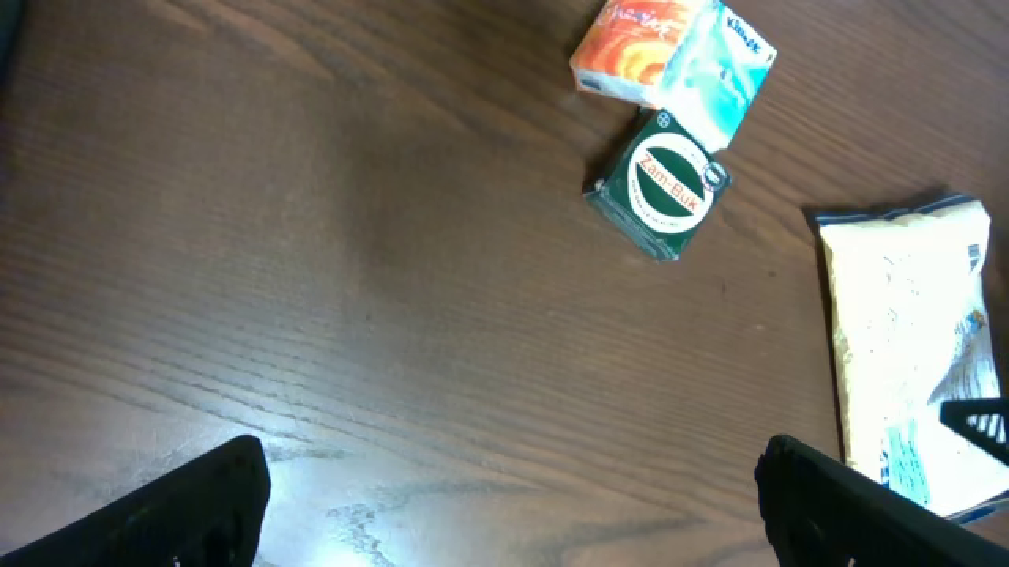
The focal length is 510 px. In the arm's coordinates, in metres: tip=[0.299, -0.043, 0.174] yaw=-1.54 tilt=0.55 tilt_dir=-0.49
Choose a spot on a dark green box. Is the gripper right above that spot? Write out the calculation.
Dark green box: pixel (656, 194)
Going straight down, the gripper lands at: (404, 353)
Gap right in the image ≈ 0.135 m
Gap up in the image ≈ 0.088 m
Image right, in the arm's axes = (cos(yaw), sin(yaw)) = (cos(-1.54), sin(-1.54)) = (0.031, -1.000)
Image up, in the arm's axes = (-sin(yaw), cos(yaw)) = (1.000, 0.031)
Move = gap right × image right + gap up × image up = 0.135 × (0.031, -1.000) + 0.088 × (1.000, 0.031) = (0.092, -0.132) m
Target = tip + move = (0.299, -0.043) + (0.092, -0.132) = (0.391, -0.175) m
Length of the move = √(0.092² + (-0.132)²) = 0.161 m
Lined up (within 0.02 m)? 0.161 ≥ 0.02, so no
